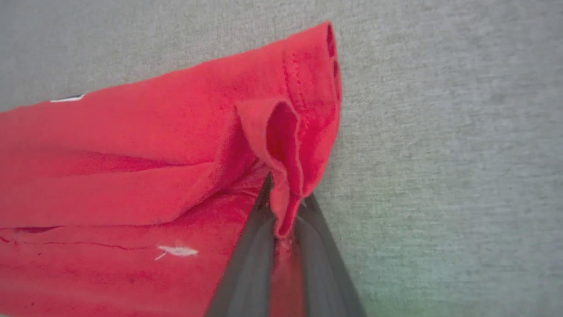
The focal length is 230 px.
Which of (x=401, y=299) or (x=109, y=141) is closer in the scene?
(x=401, y=299)

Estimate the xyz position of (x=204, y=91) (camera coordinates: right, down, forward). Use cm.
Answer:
(-3.6, -3.1, 10.4)

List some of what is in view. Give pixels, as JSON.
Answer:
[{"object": "hem", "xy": [286, 142]}]

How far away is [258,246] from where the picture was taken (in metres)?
0.067

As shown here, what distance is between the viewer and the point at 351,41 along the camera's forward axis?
0.101 m

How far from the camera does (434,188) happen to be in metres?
0.088

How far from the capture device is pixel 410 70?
94 millimetres

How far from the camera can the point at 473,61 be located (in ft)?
0.292

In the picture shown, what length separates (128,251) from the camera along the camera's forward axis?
4.44 inches

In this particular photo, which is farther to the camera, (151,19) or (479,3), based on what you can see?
(151,19)

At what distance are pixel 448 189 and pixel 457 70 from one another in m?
0.048

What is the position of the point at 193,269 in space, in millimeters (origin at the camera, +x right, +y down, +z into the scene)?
(-40, 51, 102)

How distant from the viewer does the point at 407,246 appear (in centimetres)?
8.9

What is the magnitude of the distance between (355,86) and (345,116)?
14 millimetres

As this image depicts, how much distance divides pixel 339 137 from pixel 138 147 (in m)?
0.097

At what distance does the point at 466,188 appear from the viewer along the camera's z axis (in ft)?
0.282

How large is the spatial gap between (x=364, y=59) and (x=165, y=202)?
0.111 metres

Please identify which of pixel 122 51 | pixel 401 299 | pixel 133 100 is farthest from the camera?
pixel 122 51
